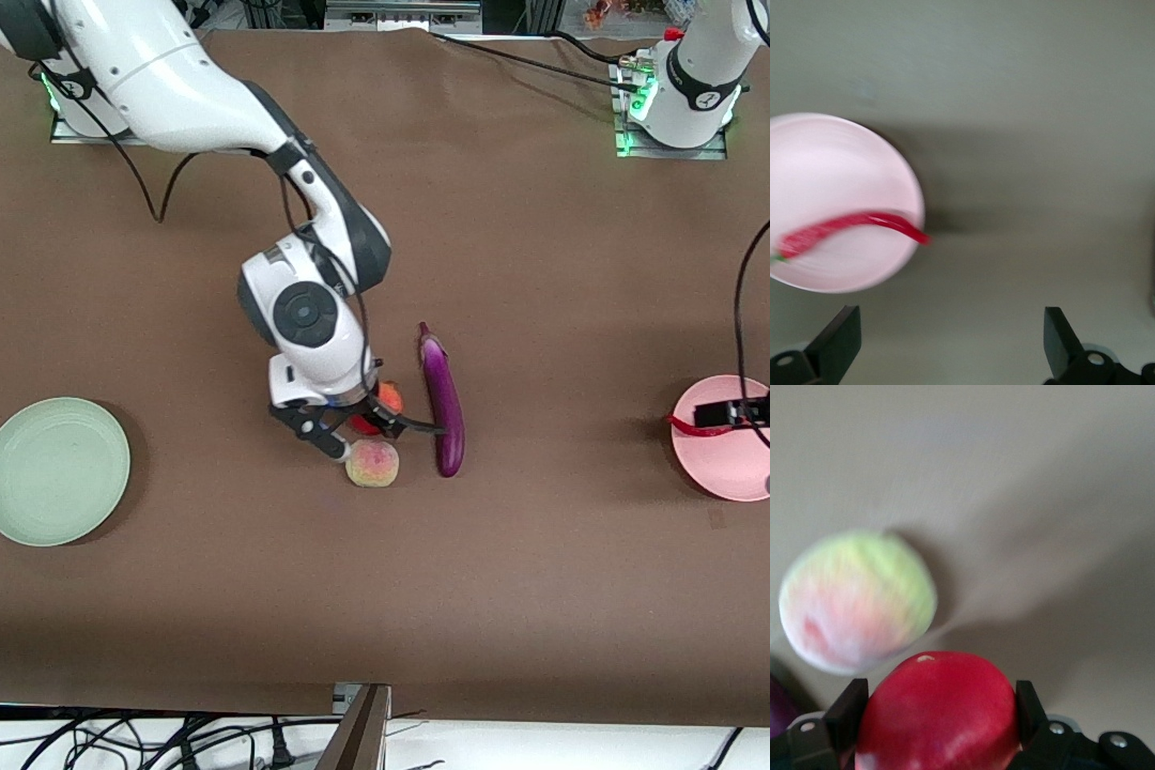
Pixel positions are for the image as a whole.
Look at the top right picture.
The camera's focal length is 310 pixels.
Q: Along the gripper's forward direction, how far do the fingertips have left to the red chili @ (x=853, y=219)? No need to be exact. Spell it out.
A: One hundred seventy-nine millimetres
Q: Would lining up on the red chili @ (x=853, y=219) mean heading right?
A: No
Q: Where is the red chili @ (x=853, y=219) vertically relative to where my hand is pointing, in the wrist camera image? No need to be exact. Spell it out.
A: Up: twenty-one millimetres
